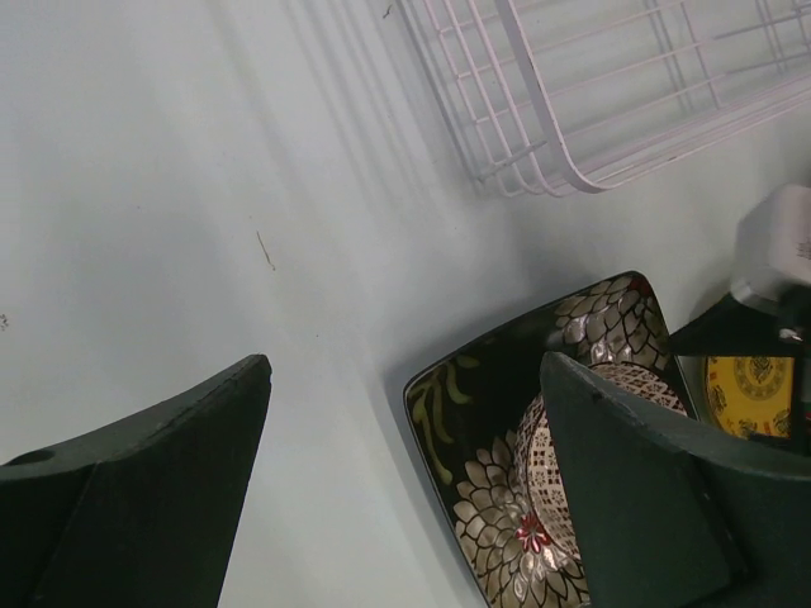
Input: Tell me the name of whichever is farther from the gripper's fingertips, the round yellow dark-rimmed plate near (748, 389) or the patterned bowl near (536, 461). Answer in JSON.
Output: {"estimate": "round yellow dark-rimmed plate"}
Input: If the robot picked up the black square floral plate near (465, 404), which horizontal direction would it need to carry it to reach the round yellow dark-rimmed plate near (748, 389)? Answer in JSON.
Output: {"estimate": "right"}
